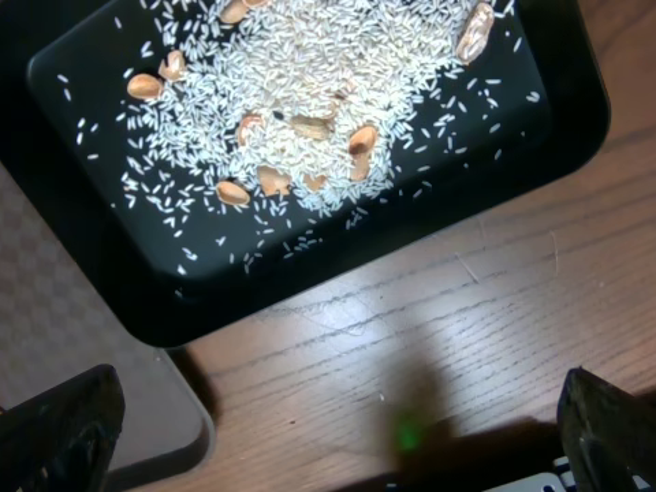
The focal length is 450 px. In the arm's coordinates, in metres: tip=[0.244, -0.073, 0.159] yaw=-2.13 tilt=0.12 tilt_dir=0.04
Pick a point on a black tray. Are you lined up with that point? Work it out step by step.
Black tray: pixel (170, 306)
Spot straight below the gripper: (356, 209)
Gap right in the image ~ -0.118 m
Gap up in the image ~ -0.066 m
Image right, in the arm's axes = (cos(yaw), sin(yaw)) = (cos(-2.13), sin(-2.13)) = (-0.531, -0.848)
Image up, in the arm's axes = (-sin(yaw), cos(yaw)) = (0.848, -0.531)
Move = gap right * image right + gap up * image up = -0.118 * (-0.531, -0.848) + (-0.066) * (0.848, -0.531) = (0.007, 0.135) m
Target = tip + move = (0.244, -0.073) + (0.007, 0.135) = (0.251, 0.062) m
Distance to move = sqrt(0.007**2 + 0.135**2) = 0.135 m
Lined up (within 0.02 m)? 0.135 >= 0.02, so no
